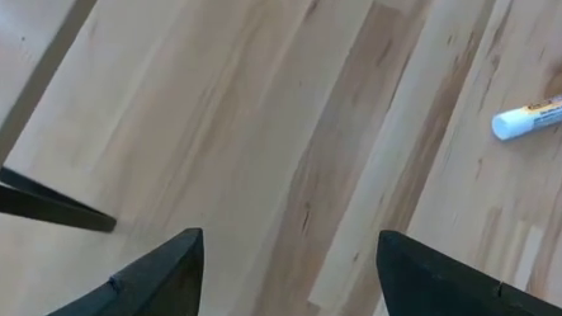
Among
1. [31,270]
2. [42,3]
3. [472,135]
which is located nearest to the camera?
[42,3]

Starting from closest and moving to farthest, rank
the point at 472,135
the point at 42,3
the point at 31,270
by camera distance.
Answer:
the point at 42,3, the point at 31,270, the point at 472,135

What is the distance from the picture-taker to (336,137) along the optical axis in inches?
11.86

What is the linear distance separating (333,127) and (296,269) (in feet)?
0.344

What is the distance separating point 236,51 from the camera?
31.6cm

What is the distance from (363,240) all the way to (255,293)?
0.082 m

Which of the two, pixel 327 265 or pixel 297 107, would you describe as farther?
pixel 297 107

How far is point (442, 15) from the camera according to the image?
32.7cm

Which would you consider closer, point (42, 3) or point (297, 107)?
point (42, 3)

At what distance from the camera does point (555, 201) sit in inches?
11.57

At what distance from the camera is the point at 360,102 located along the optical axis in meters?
0.308

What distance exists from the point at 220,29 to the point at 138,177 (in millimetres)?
128

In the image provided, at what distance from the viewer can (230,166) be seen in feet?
0.965

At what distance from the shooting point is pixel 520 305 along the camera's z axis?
0.220 ft

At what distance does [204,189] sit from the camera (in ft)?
0.950

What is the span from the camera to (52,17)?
158mm

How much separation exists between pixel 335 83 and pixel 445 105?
0.082m

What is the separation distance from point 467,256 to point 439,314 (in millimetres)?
231

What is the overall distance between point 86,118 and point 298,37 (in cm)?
17.1

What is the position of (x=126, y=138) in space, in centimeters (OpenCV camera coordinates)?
(-11.4, -1.4, 29.7)

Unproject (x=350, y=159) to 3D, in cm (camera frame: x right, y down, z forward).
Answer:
(5.0, 0.1, 29.8)

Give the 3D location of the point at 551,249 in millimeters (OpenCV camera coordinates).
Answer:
(185, 63, 286)

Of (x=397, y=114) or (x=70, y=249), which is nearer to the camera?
(x=70, y=249)
